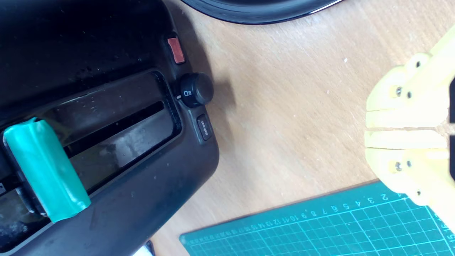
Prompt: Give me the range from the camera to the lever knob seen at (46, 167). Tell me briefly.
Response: 0.143m.

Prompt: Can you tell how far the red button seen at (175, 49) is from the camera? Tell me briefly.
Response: Depth: 0.277m.

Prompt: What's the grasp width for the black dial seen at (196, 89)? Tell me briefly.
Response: About 0.036m.

